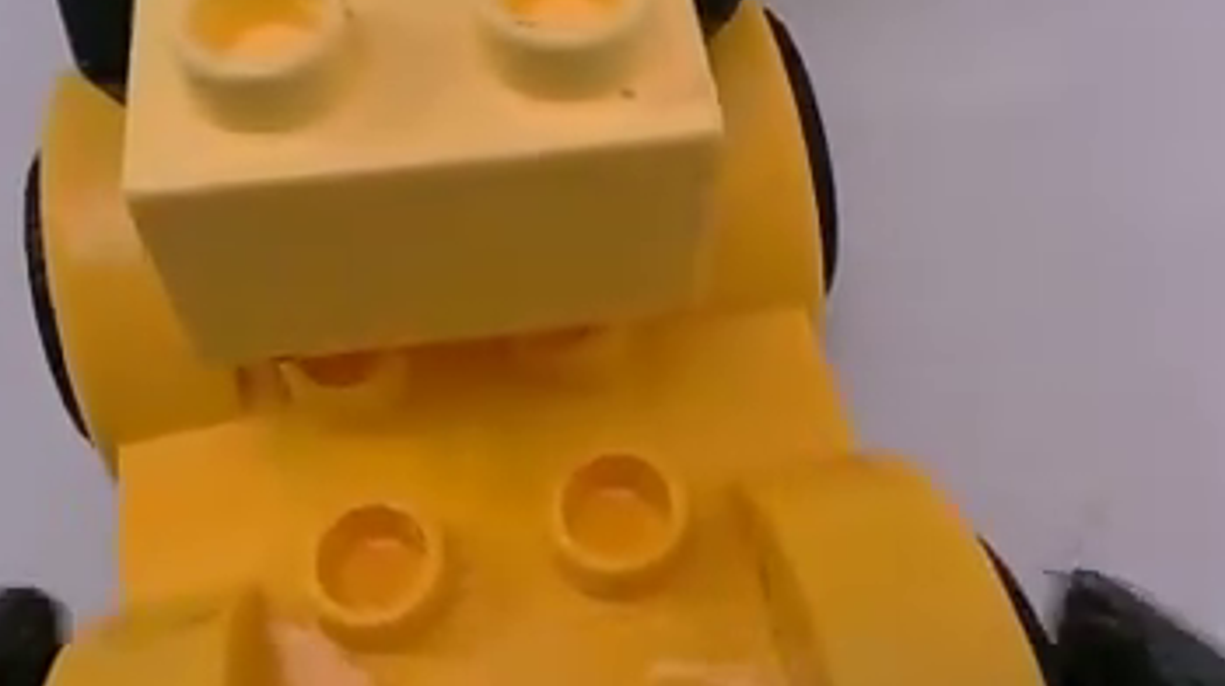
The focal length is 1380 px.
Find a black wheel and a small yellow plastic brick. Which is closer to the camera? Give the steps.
Black wheel: pixel (799, 78), depth ≈ 10.7 cm
Small yellow plastic brick: pixel (425, 120), depth ≈ 7.4 cm
Comparison: 7.4 < 10.7
Closer: small yellow plastic brick
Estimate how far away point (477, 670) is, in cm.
7.7
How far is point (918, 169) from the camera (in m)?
0.14
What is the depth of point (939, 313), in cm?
12.5
